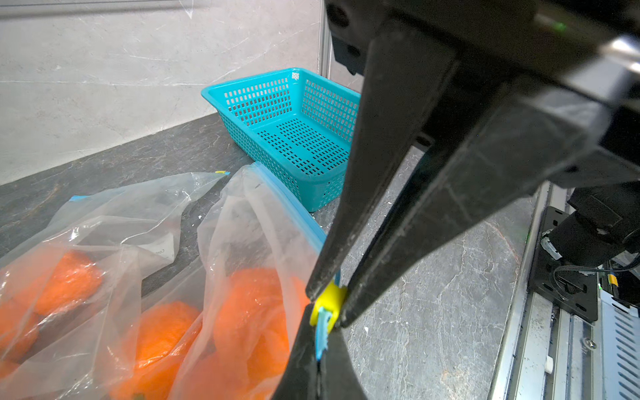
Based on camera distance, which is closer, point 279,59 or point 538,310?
point 538,310

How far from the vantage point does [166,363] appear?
220mm

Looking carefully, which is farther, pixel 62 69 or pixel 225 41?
pixel 225 41

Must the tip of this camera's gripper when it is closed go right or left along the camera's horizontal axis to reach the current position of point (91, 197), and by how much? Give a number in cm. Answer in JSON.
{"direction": "left", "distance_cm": 37.5}

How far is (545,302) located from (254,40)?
79.8cm

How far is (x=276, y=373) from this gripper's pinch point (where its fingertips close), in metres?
0.153

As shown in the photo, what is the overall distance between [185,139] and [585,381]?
2.346ft

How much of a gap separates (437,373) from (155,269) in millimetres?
357

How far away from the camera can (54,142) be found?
1.411 feet

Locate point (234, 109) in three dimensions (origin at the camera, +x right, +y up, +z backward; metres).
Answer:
(-0.189, 0.172, -0.502)

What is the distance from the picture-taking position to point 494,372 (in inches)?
9.63

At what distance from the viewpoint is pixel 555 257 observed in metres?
0.331

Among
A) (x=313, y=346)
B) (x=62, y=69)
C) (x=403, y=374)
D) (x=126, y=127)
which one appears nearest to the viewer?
(x=313, y=346)

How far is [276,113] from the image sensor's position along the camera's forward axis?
574mm

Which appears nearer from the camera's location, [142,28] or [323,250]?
[323,250]

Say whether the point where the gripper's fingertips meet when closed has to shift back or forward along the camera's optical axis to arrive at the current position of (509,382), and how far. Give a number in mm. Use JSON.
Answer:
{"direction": "forward", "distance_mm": 144}

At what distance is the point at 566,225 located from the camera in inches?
12.61

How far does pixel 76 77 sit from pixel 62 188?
7.74 inches

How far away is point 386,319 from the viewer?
0.274 m

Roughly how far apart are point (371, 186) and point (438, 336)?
0.285m

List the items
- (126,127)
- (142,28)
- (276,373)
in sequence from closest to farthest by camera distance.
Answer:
(276,373), (142,28), (126,127)

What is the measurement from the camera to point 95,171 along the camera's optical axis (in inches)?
16.58

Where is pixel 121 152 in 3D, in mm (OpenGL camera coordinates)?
(-409, 75, -463)

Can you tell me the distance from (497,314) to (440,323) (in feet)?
0.263

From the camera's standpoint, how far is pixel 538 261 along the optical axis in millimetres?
331

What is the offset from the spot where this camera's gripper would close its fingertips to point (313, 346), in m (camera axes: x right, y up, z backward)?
(-0.002, 0.005, 0.025)

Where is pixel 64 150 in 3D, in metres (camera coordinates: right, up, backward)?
(-0.508, 0.075, -0.445)
